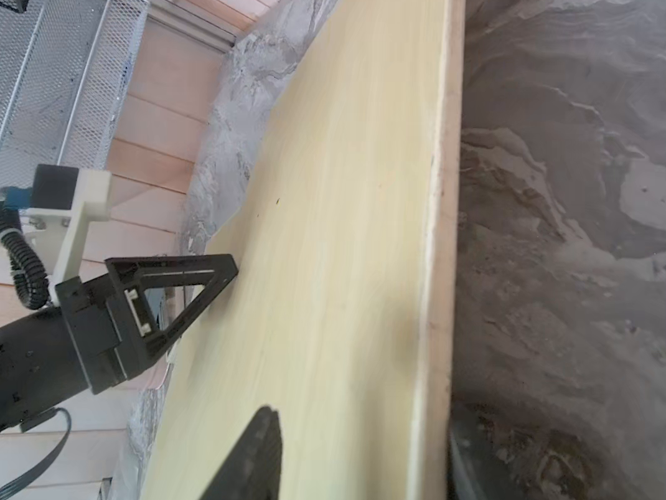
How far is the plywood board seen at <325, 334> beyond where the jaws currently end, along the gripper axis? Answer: 4.2 cm
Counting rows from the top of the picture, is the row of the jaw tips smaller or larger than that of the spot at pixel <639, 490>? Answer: Smaller
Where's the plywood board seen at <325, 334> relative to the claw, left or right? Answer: Left
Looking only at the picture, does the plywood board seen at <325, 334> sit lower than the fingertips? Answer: No
